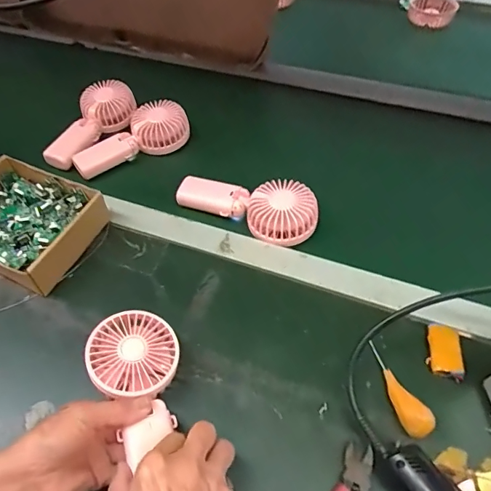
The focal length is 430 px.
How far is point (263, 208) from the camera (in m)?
0.547
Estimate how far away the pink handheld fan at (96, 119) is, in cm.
69.4
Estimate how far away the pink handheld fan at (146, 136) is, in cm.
67.2
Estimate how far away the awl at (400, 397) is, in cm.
42.4
